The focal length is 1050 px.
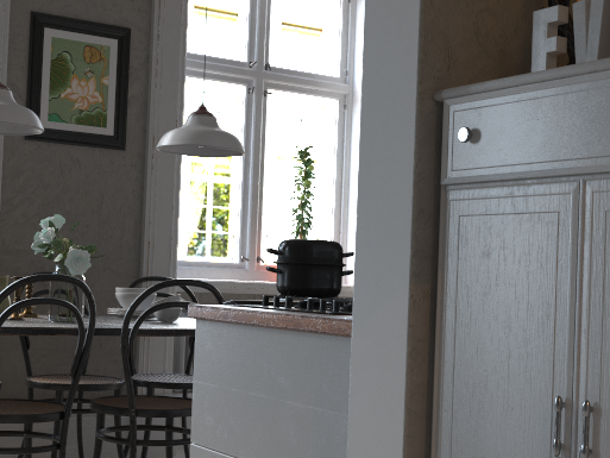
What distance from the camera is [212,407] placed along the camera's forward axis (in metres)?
2.62

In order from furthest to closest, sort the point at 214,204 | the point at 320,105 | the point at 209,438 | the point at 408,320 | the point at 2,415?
the point at 320,105 → the point at 214,204 → the point at 2,415 → the point at 209,438 → the point at 408,320

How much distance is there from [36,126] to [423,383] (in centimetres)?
241

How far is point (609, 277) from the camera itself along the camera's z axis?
162 centimetres

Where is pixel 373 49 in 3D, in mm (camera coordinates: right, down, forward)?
(134, -350, 2071)

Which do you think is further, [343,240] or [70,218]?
[343,240]

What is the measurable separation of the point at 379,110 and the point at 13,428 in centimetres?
344

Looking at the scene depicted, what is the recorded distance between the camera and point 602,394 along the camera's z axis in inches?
63.6

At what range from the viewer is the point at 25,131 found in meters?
4.13

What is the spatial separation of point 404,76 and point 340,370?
0.62 m

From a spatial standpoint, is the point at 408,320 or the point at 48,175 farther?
the point at 48,175

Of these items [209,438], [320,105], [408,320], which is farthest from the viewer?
[320,105]

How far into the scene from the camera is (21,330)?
3.60 metres

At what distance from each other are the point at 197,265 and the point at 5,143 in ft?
4.70

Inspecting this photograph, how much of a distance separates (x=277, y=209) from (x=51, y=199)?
550 cm

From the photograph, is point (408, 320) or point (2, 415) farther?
point (2, 415)

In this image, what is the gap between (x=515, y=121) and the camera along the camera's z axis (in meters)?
1.80

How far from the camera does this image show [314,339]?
227cm

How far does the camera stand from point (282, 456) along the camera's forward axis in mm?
2347

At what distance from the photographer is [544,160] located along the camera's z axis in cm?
174

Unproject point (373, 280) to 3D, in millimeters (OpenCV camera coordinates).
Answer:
(132, 98, 2026)

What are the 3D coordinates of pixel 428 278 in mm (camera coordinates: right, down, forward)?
(228, 93, 1957)

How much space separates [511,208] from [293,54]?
8993mm
